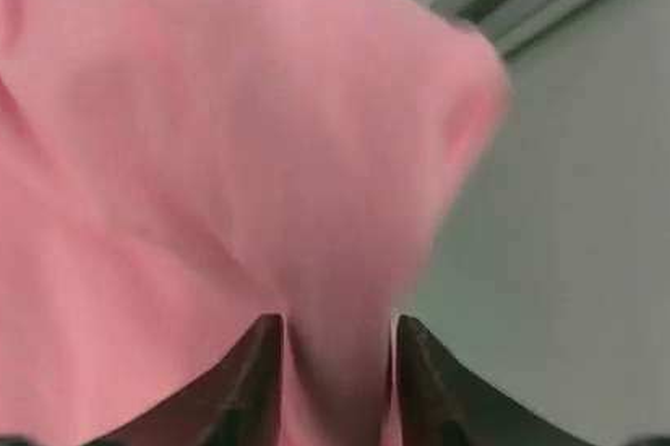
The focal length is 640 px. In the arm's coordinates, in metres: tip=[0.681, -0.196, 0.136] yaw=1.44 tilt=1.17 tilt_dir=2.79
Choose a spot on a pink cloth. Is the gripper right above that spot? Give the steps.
Pink cloth: pixel (88, 167)
Going straight down, the gripper lands at: (338, 331)
Error right in the image ≈ -0.057 m
Error up in the image ≈ 0.039 m
Image right, in the arm's axes = (cos(yaw), sin(yaw)) = (cos(1.44), sin(1.44)) = (0.130, 0.991)
Image up, in the arm's axes = (-sin(yaw), cos(yaw)) = (-0.991, 0.130)
Move = error right × image right + error up × image up = -0.057 × (0.130, 0.991) + 0.039 × (-0.991, 0.130) = (-0.046, -0.051) m
Goal = tip + move = (0.681, -0.196) + (-0.046, -0.051) = (0.635, -0.247) m
Distance to move = √((-0.046)² + (-0.051)²) = 0.069 m
Lined up (within 0.02 m)? 0.069 ≥ 0.02, so no
